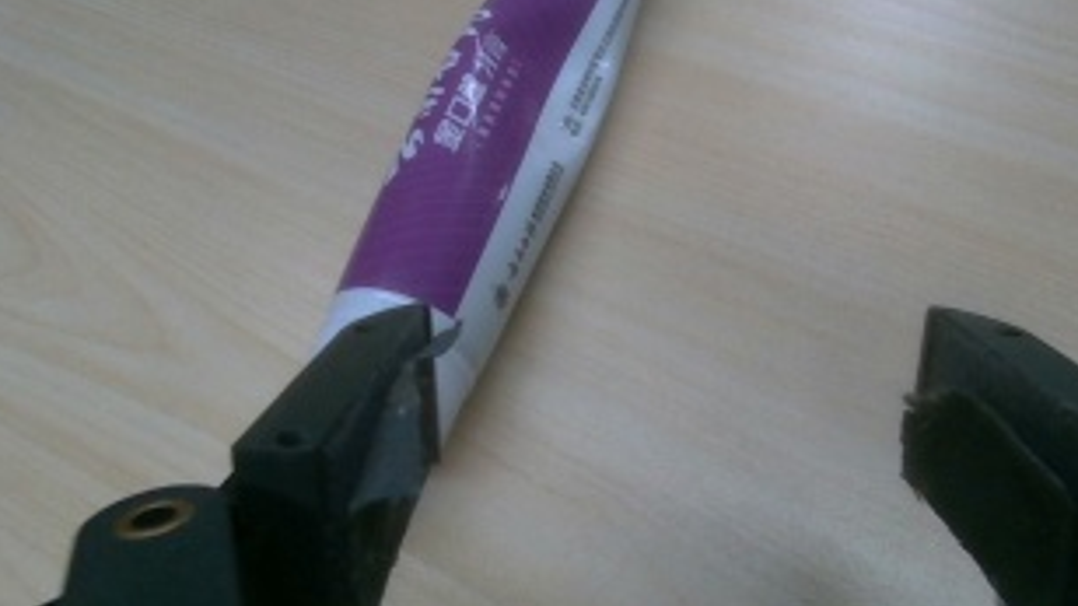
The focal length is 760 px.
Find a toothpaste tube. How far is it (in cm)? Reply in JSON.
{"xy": [505, 127], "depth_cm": 15.7}
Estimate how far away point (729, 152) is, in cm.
18.4
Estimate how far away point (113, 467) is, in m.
0.15
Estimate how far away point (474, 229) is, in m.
0.14
